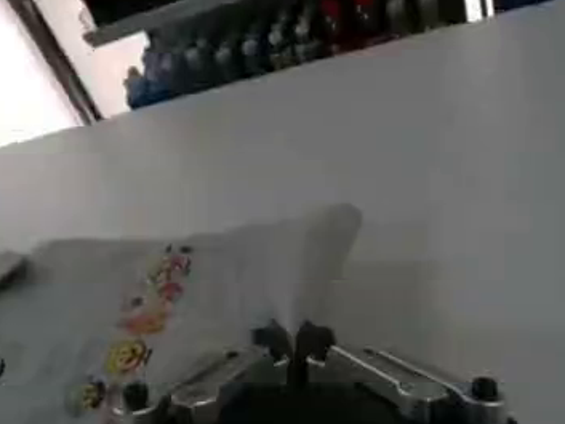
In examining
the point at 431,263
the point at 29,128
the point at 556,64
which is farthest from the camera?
the point at 29,128

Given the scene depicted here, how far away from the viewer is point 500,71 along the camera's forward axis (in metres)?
0.375

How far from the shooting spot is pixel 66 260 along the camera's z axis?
363 mm

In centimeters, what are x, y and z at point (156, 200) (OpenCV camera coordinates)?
(-9.6, -0.8, 40.3)

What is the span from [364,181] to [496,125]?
0.292 feet

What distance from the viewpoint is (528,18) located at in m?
0.420

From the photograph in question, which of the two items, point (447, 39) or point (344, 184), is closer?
point (344, 184)

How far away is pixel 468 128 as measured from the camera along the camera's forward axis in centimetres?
33.4

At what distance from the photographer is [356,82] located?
0.439 metres

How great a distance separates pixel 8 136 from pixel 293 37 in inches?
73.37

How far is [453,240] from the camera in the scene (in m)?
0.262

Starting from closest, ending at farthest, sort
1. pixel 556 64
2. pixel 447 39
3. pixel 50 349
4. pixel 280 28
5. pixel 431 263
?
1. pixel 431 263
2. pixel 50 349
3. pixel 556 64
4. pixel 447 39
5. pixel 280 28

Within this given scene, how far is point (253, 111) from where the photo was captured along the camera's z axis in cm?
46.7

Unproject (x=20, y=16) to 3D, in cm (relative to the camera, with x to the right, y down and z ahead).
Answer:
(-102.1, -75.7, 206.2)

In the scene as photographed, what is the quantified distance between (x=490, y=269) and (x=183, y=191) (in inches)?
9.25

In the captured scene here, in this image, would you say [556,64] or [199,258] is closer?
[199,258]

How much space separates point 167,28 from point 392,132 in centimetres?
138.1

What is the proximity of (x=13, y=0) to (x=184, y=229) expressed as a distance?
2.098m

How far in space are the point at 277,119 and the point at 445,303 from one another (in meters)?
0.247

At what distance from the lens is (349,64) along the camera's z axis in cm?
47.3

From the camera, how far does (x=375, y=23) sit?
118.8 cm

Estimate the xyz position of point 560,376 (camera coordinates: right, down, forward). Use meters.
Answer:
(0.103, 0.061, 0.193)

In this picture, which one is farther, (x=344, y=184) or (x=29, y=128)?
(x=29, y=128)
